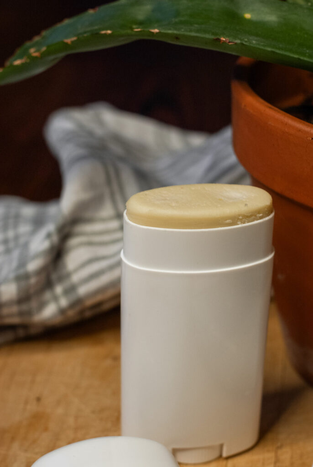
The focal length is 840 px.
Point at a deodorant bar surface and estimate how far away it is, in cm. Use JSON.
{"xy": [199, 206], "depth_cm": 33.6}
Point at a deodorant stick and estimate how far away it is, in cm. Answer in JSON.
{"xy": [196, 316], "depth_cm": 34.3}
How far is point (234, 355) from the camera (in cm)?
35.5
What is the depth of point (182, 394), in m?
0.354
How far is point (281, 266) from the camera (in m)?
0.392
